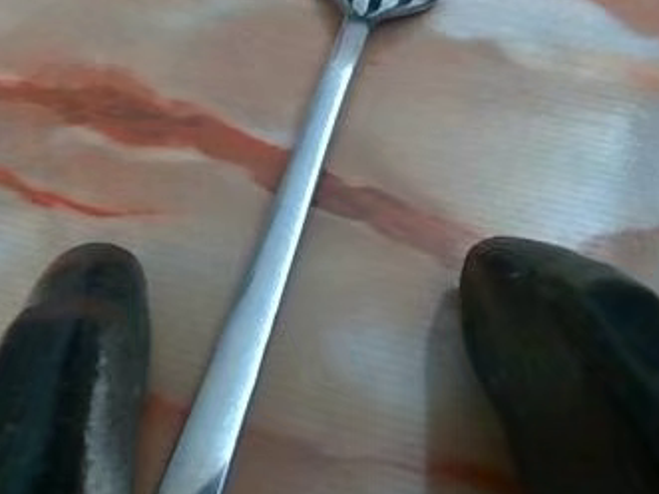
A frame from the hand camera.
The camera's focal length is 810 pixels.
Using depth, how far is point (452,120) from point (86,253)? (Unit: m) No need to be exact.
Around 0.06 m.
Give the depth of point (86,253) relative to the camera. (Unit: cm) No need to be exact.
I'd estimate 10 cm.
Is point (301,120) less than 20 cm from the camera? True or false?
true
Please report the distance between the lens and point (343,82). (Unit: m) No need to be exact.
Roughly 0.13 m.
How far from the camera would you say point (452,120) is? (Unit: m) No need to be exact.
Its depth is about 0.12 m.
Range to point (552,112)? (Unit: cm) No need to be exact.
Maybe 13 cm.
